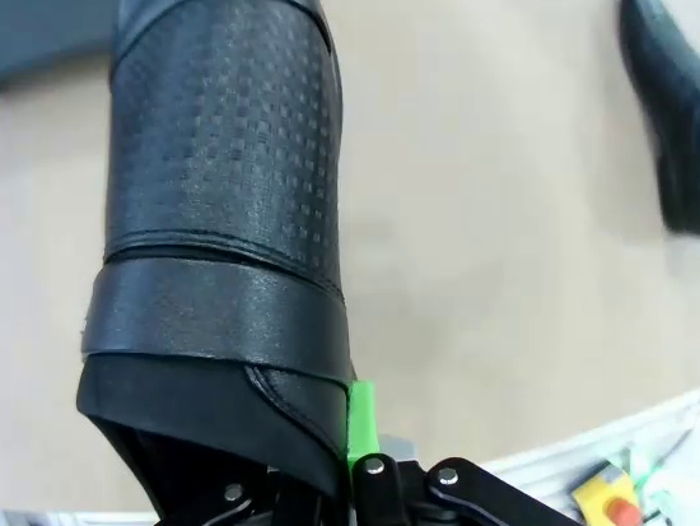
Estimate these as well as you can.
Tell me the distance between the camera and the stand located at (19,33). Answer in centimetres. 26 centimetres
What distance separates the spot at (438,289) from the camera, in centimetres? 37 centimetres
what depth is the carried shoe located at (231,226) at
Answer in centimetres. 10 centimetres
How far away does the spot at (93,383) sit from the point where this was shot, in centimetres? 9 centimetres
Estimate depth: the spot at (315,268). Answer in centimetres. 11 centimetres
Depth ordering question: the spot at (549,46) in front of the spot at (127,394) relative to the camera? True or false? False
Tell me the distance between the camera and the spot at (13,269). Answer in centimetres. 33 centimetres
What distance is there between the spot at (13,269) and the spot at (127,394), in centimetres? 36 centimetres
